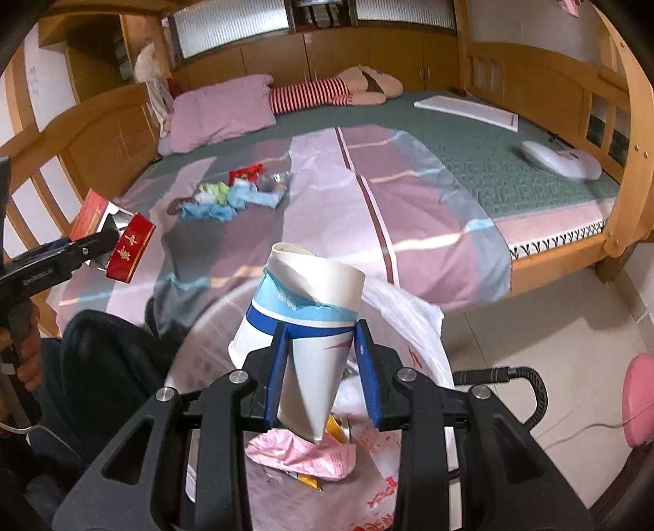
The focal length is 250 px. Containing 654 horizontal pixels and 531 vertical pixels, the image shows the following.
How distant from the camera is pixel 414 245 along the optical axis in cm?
34.6

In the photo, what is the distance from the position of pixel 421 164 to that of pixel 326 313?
0.520 meters

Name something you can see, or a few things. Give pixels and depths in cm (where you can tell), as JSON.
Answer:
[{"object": "pink pillow", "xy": [220, 110], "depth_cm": 91.3}, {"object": "tiled floor", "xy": [572, 326]}, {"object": "green mat", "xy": [470, 139], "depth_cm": 63.6}]

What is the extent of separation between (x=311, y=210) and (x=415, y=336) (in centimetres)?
30.4

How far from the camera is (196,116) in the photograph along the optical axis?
0.901 metres

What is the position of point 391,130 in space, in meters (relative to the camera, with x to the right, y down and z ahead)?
(0.197, -0.395, 0.642)

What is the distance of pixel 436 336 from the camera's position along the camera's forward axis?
0.617 ft

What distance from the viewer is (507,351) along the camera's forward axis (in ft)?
1.779

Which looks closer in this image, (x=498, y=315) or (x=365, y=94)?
(x=498, y=315)

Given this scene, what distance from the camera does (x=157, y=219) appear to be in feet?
1.730

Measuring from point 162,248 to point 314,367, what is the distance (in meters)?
0.470

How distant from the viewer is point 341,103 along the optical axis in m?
1.041

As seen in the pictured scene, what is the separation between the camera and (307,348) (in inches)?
4.37

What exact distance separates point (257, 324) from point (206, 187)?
0.489 meters

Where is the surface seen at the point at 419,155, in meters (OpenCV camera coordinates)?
(0.230, -0.267, 0.540)

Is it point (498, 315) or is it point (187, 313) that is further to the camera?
point (498, 315)

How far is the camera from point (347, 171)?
50.0cm

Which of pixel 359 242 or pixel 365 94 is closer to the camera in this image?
pixel 359 242
